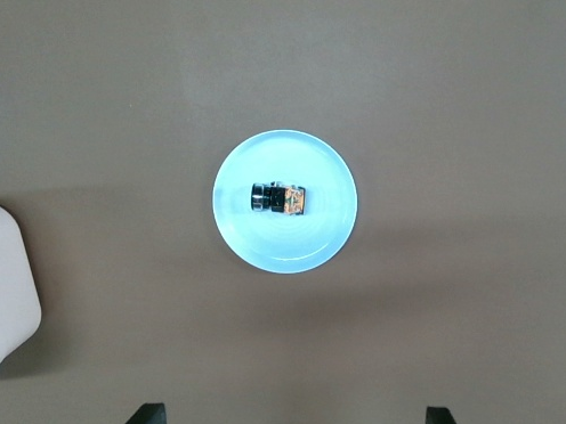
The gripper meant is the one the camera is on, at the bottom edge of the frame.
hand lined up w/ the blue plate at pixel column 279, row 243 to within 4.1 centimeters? No.
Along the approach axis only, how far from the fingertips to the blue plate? 43.4 centimeters.
